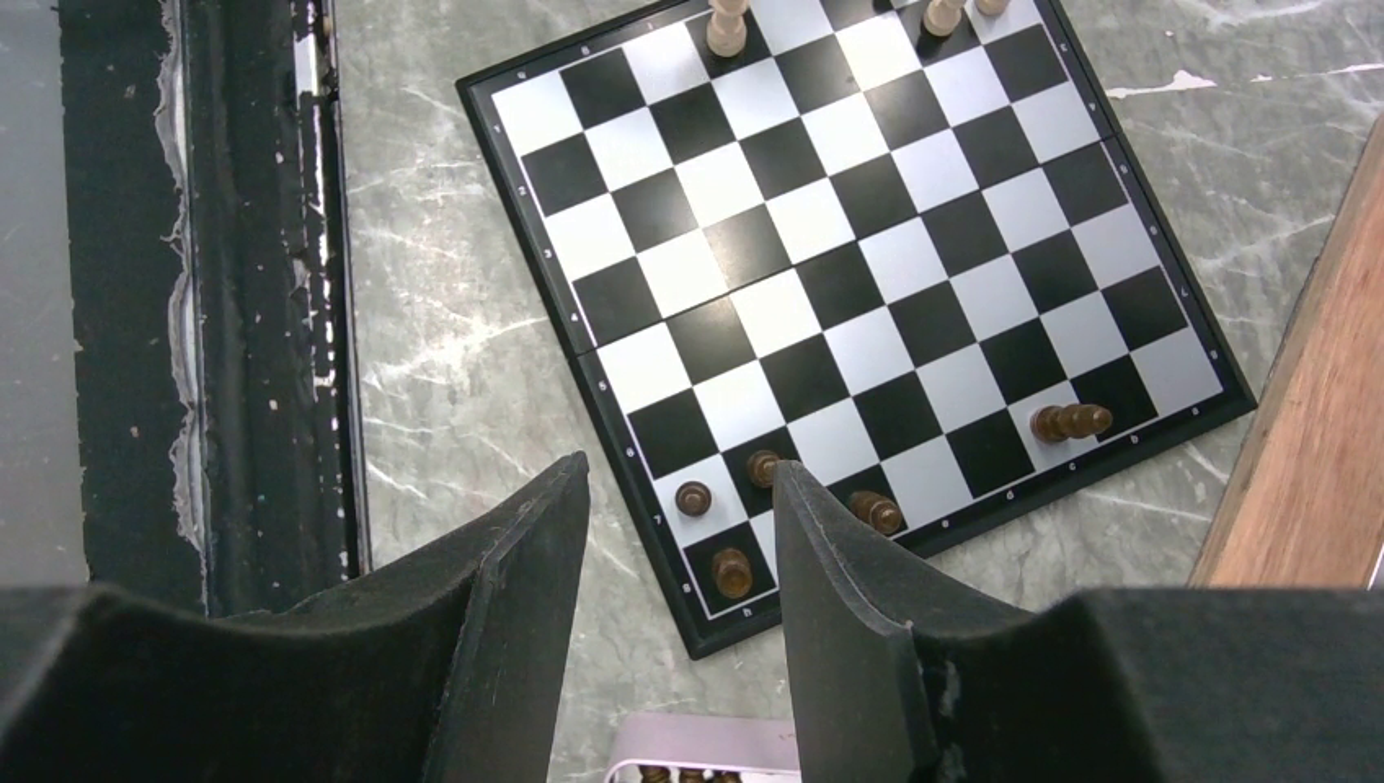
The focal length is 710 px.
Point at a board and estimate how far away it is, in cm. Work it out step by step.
Location: (857, 261)
Endpoints: (573, 371), (1124, 142)
Apparent size = sqrt((1124 - 573)^2 + (371 - 142)^2) = 597 px
Actual size: about 27.8 cm
Depth = focal length * actual size / apparent size = 710 * 27.8 / 597 = 33.1 cm
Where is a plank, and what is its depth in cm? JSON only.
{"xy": [1295, 537], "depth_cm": 31.7}
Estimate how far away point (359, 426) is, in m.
0.325
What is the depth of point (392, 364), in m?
0.328
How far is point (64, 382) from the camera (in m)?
0.320
